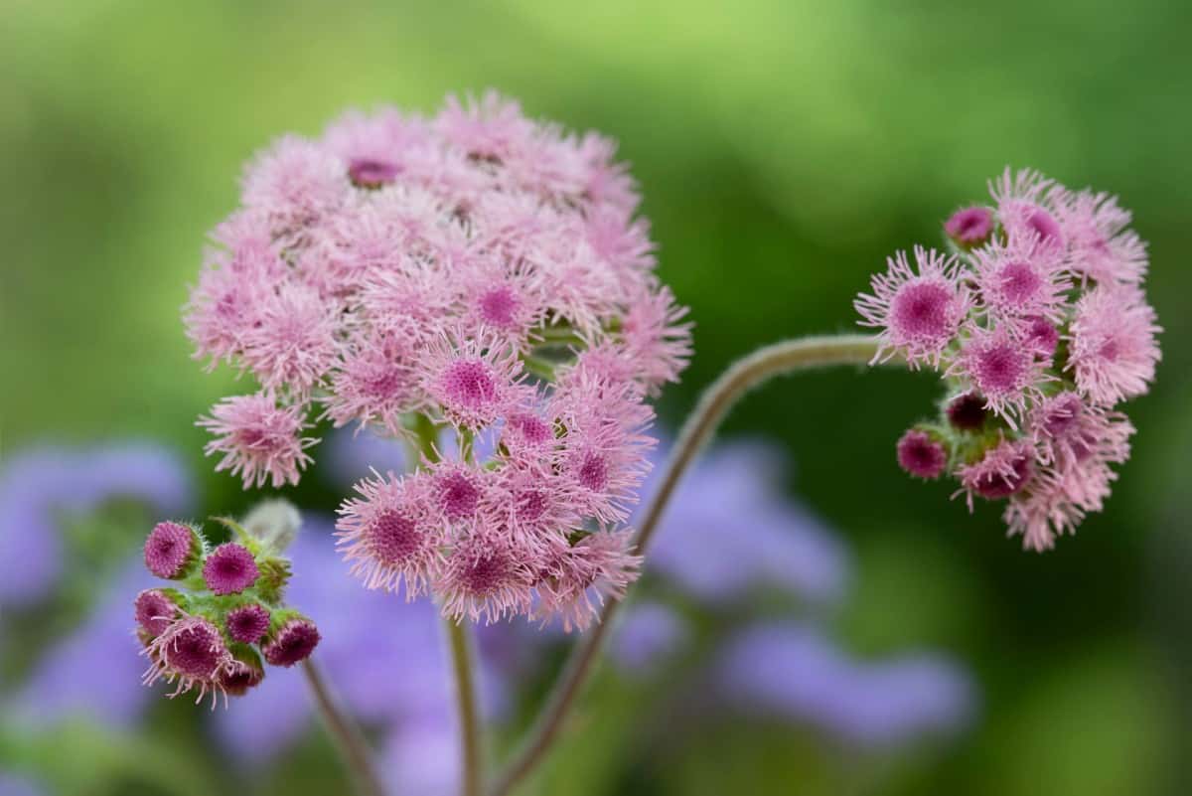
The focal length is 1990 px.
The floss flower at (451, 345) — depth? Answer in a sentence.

Seen from the camera, the floss flower at (451, 345) lies at a depth of 16.5 centimeters.

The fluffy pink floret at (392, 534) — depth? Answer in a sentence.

Seen from the camera, the fluffy pink floret at (392, 534) lies at a depth of 15.7 centimeters.

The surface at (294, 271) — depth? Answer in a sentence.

Seen from the camera, the surface at (294, 271) lies at a depth of 17.4 centimeters.

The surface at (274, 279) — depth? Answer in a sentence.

Seen from the camera, the surface at (274, 279) lies at a depth of 17.3 centimeters.

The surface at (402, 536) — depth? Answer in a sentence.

Seen from the camera, the surface at (402, 536) lies at a depth of 15.7 centimeters.

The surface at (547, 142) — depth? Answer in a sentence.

Seen from the camera, the surface at (547, 142) lies at a depth of 19.2 centimeters.

